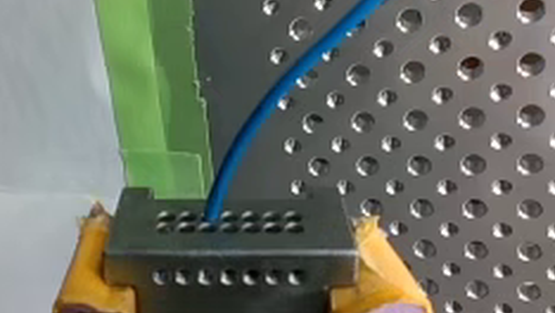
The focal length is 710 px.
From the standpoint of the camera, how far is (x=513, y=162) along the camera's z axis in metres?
0.283

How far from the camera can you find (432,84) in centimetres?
27.4

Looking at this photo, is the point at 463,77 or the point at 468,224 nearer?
the point at 463,77

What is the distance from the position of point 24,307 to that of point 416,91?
0.253 metres

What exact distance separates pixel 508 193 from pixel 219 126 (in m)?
0.119

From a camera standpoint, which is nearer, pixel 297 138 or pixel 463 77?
pixel 463 77

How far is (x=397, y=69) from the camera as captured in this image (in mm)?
275

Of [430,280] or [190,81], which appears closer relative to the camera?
[190,81]

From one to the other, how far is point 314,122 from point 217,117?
0.135 ft

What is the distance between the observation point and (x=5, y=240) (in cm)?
37.8

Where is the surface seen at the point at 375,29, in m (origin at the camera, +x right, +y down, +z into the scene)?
(0.036, -0.047, 0.269)

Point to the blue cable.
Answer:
(328,41)

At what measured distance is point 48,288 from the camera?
0.381 meters

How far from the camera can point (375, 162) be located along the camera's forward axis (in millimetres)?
298

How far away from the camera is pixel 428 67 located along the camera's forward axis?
0.891 ft

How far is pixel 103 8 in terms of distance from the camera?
29.0 centimetres

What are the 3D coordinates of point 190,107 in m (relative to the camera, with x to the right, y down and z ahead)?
(-0.037, -0.021, 0.303)

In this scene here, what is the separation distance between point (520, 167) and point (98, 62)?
0.177m
